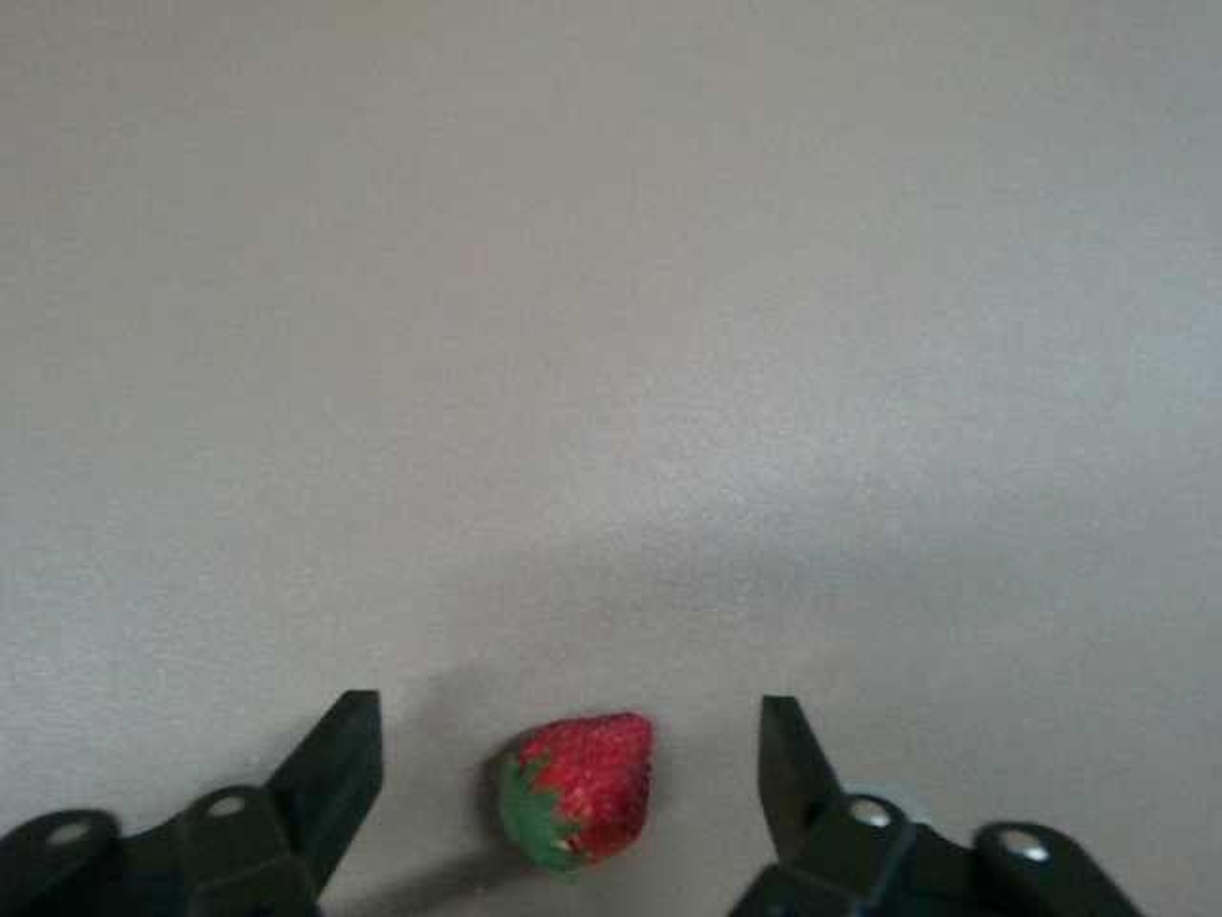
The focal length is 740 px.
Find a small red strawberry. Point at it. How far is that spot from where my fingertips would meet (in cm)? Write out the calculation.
Where the fingertips would meet: pixel (570, 746), depth ≈ 16.4 cm
Small red strawberry: pixel (575, 784), depth ≈ 15.8 cm
Forward = object depth - fingertip depth = 15.8 - 16.4 = -0.6 cm
Right of the fingertips ≈ 0.1 cm
Down from the fingertips ≈ 0.6 cm
Distance = sqrt(forward^2 + right^2 + down^2) = sqrt((-0.6)^2 + 0.1^2 + 0.6^2) = 0.9 cm
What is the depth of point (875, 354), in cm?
22.2
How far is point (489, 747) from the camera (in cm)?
17.5
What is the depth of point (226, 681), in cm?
16.6
